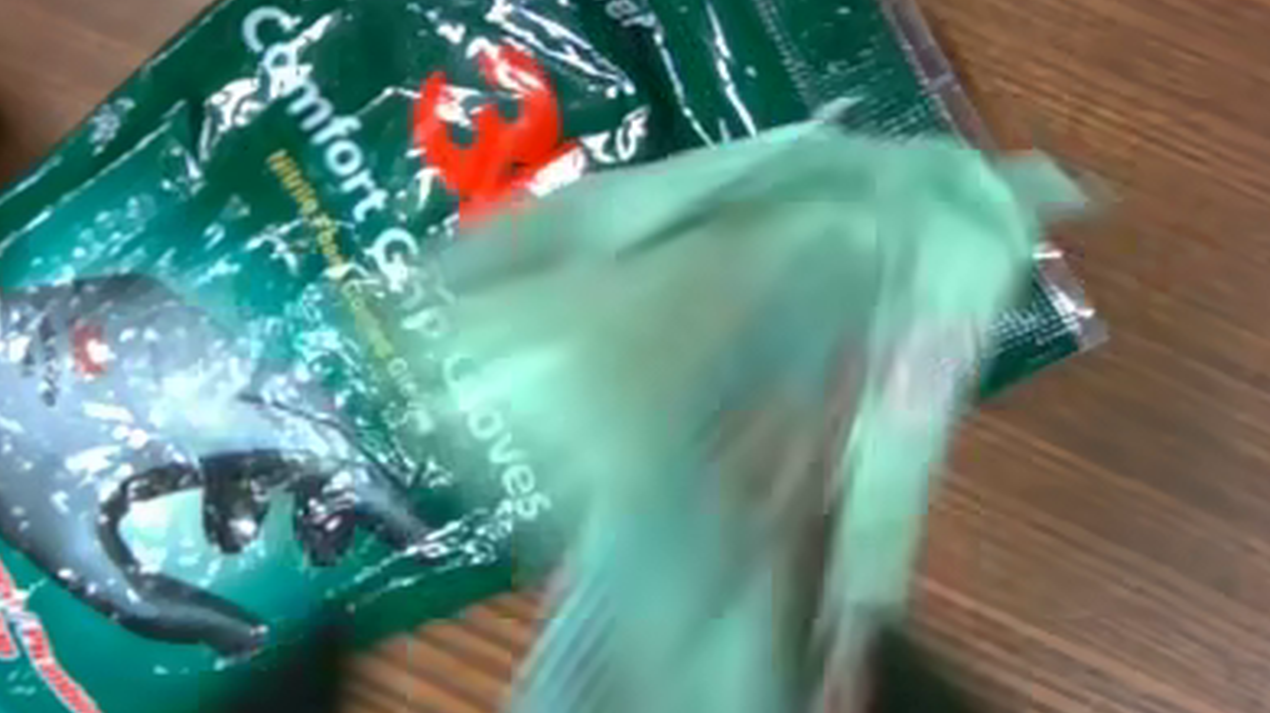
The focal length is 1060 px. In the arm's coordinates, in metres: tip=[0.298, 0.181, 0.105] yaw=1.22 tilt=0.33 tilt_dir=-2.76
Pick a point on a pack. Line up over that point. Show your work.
Pack: at (161, 333)
Where the gripper would land: (710, 407)
Offset right in the picture: about -0.116 m
Offset up in the picture: about -0.003 m
Picture right, in the arm's axes = (cos(yaw), sin(yaw)) = (cos(1.22), sin(1.22)) = (0.344, 0.939)
Picture up, in the arm's axes = (-sin(yaw), cos(yaw)) = (-0.939, 0.344)
Move = offset right * picture right + offset up * picture up = -0.116 * (0.344, 0.939) + (-0.003) * (-0.939, 0.344) = (-0.037, -0.110) m
Goal = tip + move = (0.298, 0.181) + (-0.037, -0.110) = (0.261, 0.071) m
Length of the move = sqrt((-0.037)^2 + (-0.110)^2) = 0.116 m
Lined up before moving (within 0.02 m)? 0.116 >= 0.02, so no
